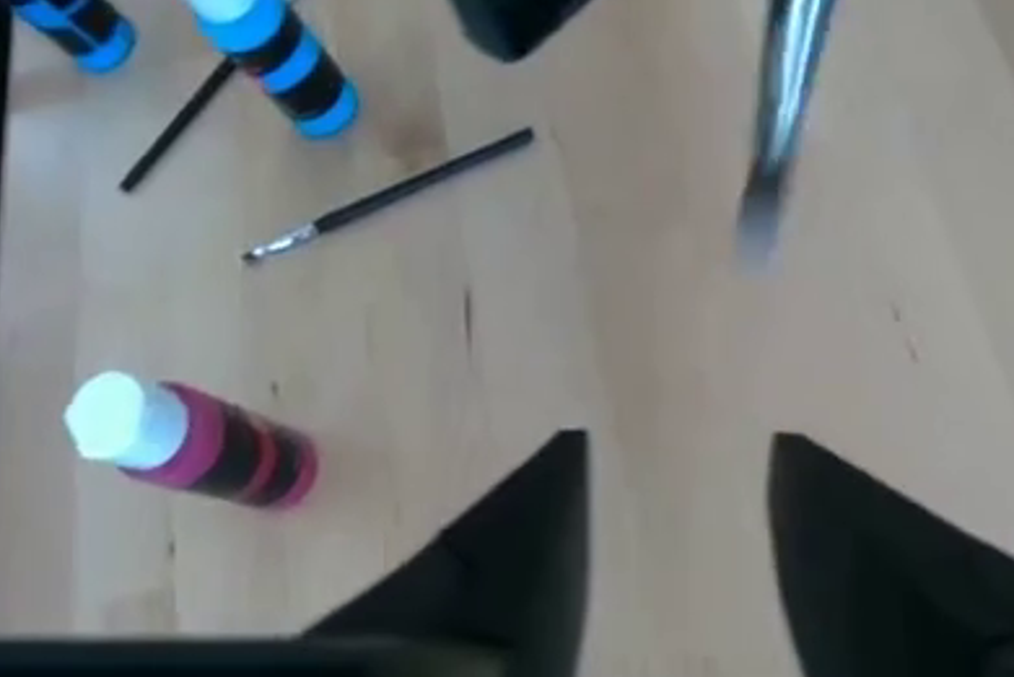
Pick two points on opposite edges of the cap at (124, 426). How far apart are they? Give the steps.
Actual size: about 2.5 cm
Edge pixels: (115, 463), (136, 380)
Apparent size = sqrt((136 - 115)^2 + (463 - 380)^2) = 86 px
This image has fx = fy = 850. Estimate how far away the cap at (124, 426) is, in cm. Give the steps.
Distance = focal length * actual size / apparent size = 850 * 2.5 / 86 = 24.7 cm
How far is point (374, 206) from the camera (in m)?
0.37
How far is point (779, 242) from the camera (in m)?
0.34
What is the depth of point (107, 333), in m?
0.38
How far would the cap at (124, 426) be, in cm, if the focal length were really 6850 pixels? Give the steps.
Distance = focal length * actual size / apparent size = 6850 * 2.5 / 86 = 199.1 cm
